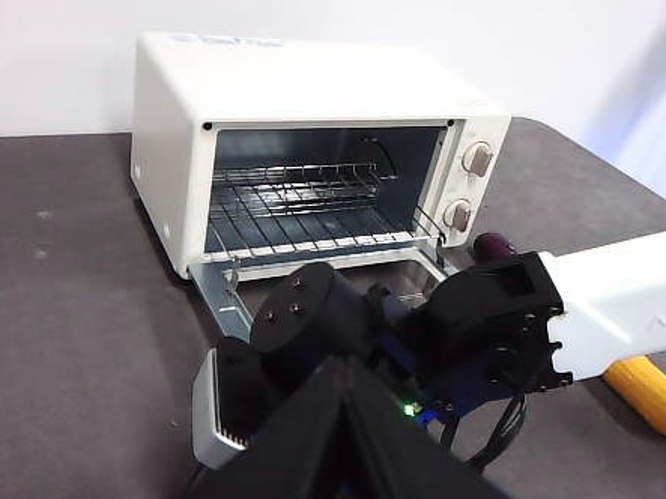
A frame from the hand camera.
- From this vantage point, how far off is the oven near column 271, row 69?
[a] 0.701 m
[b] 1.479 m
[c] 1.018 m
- a
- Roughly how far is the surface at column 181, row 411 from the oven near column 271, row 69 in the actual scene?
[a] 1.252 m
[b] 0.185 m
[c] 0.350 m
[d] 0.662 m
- c
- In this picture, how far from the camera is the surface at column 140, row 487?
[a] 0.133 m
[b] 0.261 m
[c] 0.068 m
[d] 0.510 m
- d
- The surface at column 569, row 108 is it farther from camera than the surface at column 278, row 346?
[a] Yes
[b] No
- a
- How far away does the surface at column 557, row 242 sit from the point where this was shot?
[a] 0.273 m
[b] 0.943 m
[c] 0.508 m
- b
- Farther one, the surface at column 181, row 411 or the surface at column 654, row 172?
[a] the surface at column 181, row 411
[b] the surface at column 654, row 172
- b
